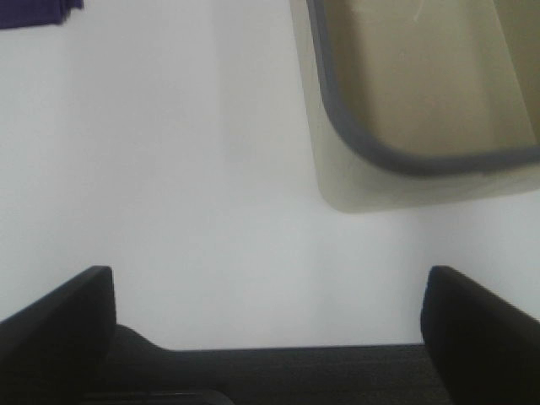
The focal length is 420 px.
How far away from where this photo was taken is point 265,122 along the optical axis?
0.432 meters

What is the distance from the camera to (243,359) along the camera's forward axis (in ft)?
1.250

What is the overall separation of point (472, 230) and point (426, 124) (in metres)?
0.113

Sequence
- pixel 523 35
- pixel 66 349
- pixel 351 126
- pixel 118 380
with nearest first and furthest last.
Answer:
pixel 66 349 < pixel 351 126 < pixel 118 380 < pixel 523 35

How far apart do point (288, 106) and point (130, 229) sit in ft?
0.652

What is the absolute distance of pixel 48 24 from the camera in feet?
1.499

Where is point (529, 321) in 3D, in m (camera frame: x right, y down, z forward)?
(0.054, 0.028, 0.088)

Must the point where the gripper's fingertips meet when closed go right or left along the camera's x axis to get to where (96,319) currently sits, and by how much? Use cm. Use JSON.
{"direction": "left", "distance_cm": 4.4}

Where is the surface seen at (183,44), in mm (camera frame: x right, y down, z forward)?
(-92, -153, 452)

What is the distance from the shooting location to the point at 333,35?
45.2 cm

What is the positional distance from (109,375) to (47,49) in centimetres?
33.4

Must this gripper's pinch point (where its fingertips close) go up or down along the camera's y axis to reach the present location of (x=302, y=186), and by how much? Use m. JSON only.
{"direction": "up", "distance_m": 0.033}

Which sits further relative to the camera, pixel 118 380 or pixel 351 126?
pixel 118 380

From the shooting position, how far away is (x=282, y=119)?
1.420 ft

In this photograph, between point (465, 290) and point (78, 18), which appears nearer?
point (465, 290)

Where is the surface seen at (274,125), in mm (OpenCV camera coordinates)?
(5, -64, 431)

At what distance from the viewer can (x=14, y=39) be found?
453mm

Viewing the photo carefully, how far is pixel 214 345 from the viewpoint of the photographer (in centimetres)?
38.5

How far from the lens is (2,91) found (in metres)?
0.440

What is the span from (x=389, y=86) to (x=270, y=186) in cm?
16.2

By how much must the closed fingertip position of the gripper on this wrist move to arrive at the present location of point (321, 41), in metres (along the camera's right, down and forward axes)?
(0.025, -0.104, 0.091)

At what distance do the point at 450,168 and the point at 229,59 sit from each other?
1.023ft

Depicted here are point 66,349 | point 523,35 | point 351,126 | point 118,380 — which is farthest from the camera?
point 523,35

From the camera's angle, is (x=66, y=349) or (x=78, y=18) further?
(x=78, y=18)

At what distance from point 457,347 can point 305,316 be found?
299mm

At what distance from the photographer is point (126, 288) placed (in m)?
0.396

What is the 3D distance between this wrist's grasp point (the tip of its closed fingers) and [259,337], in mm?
287
